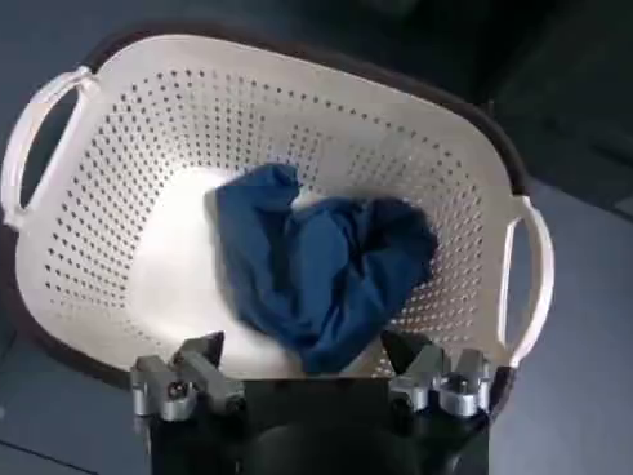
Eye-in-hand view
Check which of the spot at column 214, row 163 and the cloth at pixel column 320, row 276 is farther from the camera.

The spot at column 214, row 163

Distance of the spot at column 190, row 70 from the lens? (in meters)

0.419 meters

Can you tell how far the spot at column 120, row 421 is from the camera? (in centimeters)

46.1 centimeters

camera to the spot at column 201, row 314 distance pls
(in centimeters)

51.1 centimeters

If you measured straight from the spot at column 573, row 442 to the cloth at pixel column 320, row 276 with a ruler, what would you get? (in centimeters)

38.5 centimeters

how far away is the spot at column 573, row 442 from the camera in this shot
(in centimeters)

54.0 centimeters

